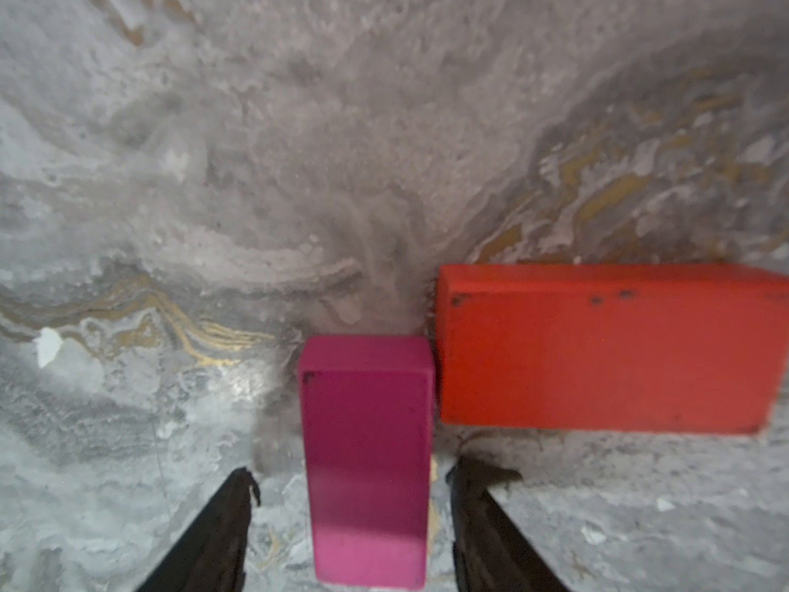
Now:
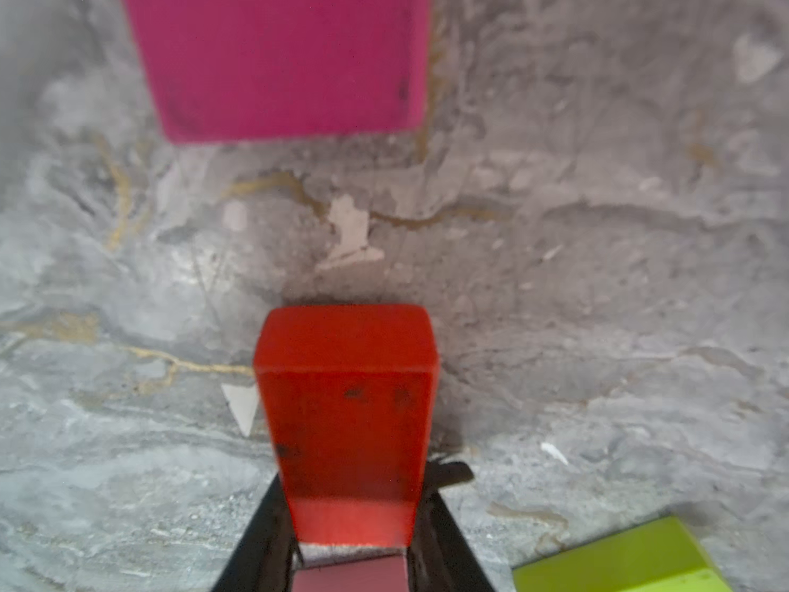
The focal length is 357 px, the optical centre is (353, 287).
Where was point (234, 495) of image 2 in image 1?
out of view
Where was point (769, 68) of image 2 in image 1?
[601, 544]
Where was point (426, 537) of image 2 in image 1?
on the gripper
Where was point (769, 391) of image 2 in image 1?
out of view
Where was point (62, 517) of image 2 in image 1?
out of view
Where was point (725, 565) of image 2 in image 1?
out of view
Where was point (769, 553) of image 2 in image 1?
out of view
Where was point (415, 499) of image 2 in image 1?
on the gripper
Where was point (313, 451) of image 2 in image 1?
moved
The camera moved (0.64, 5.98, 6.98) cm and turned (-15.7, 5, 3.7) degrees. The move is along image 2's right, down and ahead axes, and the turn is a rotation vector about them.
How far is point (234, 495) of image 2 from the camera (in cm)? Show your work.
Match in image 1: out of view, so can't triangulate
Depth ≈ 10.5 cm
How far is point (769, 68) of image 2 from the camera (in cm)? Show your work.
Match in image 1: (601, 544)
Lens distortion: small, but non-square pixels can throw off triangulation
Depth ≈ 4.8 cm
